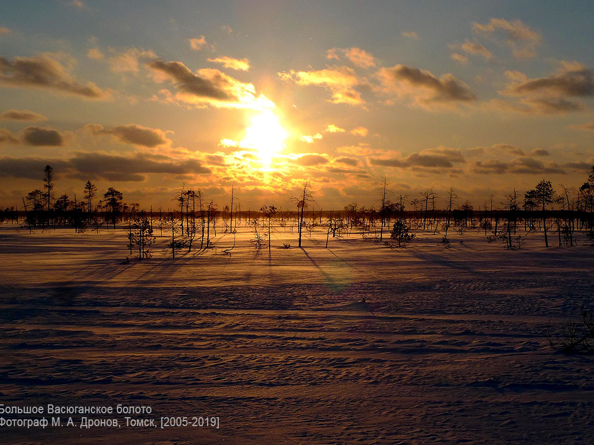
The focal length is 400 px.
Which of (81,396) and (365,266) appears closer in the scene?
(81,396)

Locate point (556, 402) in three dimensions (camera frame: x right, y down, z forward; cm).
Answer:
(363, 252, 545)

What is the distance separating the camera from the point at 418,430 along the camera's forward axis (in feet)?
15.8

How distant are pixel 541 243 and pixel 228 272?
2812 centimetres

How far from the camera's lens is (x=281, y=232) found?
50.7m

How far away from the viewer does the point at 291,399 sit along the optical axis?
18.7 ft

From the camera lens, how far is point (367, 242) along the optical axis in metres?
35.2

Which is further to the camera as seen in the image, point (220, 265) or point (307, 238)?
point (307, 238)

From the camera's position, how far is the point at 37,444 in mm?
4643

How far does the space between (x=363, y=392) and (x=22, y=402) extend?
189 inches

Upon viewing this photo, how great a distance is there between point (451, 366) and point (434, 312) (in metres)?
3.87

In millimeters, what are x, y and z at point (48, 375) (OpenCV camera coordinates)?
(-4014, 2481, 6559)

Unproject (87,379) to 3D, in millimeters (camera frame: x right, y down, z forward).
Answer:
(-3302, 2488, 6394)

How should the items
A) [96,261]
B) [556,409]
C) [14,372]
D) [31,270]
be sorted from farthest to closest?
[96,261], [31,270], [14,372], [556,409]

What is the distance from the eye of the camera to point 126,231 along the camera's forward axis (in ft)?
174

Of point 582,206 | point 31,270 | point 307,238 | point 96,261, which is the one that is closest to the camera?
point 31,270

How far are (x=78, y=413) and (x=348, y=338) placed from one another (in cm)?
503

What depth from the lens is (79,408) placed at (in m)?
5.48

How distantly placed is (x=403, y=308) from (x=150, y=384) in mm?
7094

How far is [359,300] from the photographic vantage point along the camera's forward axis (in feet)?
39.7

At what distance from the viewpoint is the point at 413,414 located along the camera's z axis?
5193mm

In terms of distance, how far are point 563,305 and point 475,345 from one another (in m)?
5.27

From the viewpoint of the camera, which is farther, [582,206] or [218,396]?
[582,206]
